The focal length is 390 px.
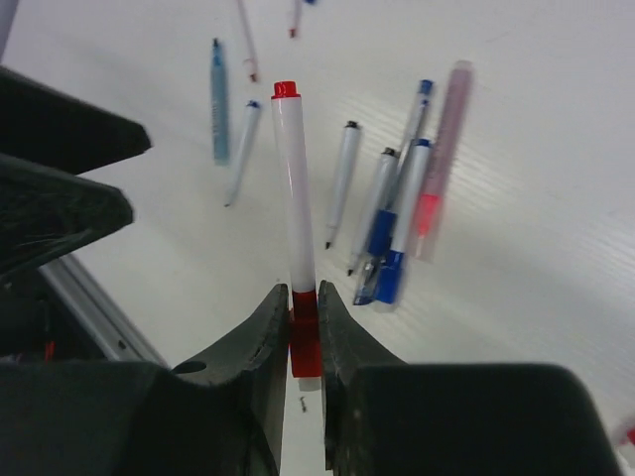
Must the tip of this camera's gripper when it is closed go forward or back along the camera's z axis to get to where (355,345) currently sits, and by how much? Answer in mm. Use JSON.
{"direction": "back", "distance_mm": 64}

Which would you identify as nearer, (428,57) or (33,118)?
(33,118)

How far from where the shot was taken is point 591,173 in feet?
0.66

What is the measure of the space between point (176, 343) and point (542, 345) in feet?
0.93

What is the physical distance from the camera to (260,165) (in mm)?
304

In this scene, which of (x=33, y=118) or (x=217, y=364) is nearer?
(x=217, y=364)

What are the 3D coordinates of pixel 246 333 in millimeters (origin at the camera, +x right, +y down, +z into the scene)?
(-18, 22, 95)

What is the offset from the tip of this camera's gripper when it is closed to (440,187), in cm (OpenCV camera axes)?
(7.7, -5.1, 8.4)

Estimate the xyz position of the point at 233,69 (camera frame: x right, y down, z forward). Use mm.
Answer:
(-69, -138, 316)

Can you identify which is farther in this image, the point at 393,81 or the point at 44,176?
the point at 393,81

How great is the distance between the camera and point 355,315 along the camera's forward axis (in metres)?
0.27

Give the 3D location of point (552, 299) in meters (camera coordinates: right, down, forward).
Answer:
(0.126, 0.032, 0.210)

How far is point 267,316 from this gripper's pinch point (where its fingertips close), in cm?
4.4

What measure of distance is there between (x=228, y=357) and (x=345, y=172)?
20.5 centimetres

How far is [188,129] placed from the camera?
0.34 metres

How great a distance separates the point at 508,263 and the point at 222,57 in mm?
268

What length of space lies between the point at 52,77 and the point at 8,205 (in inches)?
17.04

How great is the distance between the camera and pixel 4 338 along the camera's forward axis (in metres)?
0.38

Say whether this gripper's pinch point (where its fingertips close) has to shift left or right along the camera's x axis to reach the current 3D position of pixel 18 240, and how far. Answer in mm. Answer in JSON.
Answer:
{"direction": "left", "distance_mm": 84}

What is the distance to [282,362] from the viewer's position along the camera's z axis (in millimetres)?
106

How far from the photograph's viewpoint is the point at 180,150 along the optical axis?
13.58 inches

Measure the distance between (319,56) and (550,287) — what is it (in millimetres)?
212

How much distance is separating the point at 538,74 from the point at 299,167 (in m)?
0.16

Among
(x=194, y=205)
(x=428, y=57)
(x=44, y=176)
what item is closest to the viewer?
(x=44, y=176)

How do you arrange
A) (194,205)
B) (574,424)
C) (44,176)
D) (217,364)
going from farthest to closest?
(194,205), (44,176), (217,364), (574,424)

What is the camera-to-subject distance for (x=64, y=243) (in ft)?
0.39

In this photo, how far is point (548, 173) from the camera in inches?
8.30
